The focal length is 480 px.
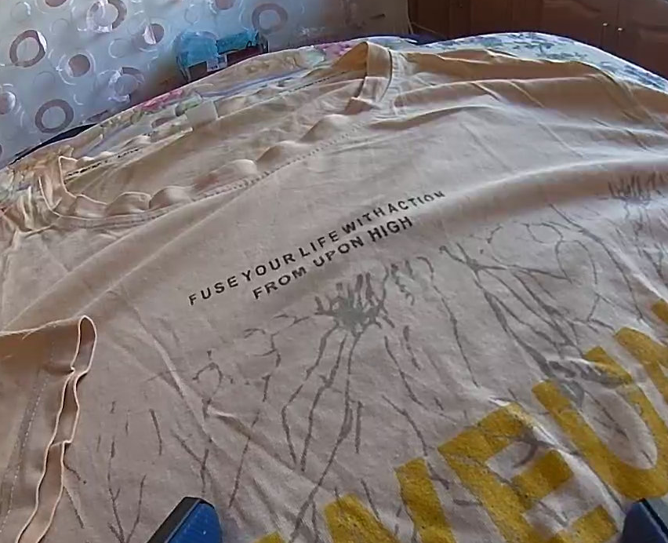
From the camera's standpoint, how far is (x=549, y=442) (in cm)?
10.9

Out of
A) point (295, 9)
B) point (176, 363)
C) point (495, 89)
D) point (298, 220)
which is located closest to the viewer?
point (176, 363)

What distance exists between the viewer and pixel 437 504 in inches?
4.02

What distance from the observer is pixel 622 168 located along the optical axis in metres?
0.191

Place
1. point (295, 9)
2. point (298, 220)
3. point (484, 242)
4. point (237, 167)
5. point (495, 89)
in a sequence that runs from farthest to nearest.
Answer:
point (295, 9) → point (495, 89) → point (237, 167) → point (298, 220) → point (484, 242)

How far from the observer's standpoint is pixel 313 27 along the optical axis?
185.2cm

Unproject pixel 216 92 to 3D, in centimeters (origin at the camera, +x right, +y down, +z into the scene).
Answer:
(-30.1, -45.1, 112.4)

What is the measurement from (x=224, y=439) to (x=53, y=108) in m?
1.941

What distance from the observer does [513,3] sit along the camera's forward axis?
1.441m

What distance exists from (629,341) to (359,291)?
0.290ft

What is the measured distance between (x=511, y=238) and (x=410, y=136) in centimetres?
8.9

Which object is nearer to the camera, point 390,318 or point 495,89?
point 390,318

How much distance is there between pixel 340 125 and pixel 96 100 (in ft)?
5.915

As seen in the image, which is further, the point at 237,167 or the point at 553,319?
the point at 237,167

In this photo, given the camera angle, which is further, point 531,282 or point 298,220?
point 298,220

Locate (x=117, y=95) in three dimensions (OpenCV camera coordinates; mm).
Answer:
(-864, -721, 1687)

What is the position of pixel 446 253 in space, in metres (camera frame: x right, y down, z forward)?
(0.039, -0.007, 0.166)

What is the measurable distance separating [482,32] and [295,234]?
5.908 feet

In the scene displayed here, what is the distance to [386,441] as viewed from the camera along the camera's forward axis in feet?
0.383

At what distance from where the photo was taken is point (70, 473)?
0.123 metres

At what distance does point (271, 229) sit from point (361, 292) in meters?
0.054

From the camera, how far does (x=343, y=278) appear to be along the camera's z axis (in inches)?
6.42

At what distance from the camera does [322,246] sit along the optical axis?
6.98 inches
